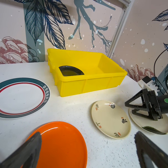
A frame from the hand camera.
<question>The orange plate @ (61, 142) on the left side of the tool? Reply YES or NO.</question>
<answer>YES</answer>
<question>Tell me which way, left or right, the TCP should go for the yellow plastic bin @ (89, 85).</question>
<answer>Relative to my fingers, the yellow plastic bin @ (89, 85) is on my right.</answer>
<question>distance from camera to the yellow plastic bin @ (89, 85)?</question>
<answer>The yellow plastic bin @ (89, 85) appears at a camera distance of 41.8 cm.</answer>
<question>Which way, up or down in its own camera frame, should the end effector shift to point directly at the orange plate @ (61, 142)?</question>
<answer>Judging by the wrist camera, the tool tip reaches alignment with the orange plate @ (61, 142) by moving down.</answer>
<question>Measured only along the gripper's pointing direction, how far away from the fingertips is the orange plate @ (61, 142)?</question>
<answer>In the gripper's forward direction, the gap from the tips to the orange plate @ (61, 142) measures 9.8 cm.</answer>
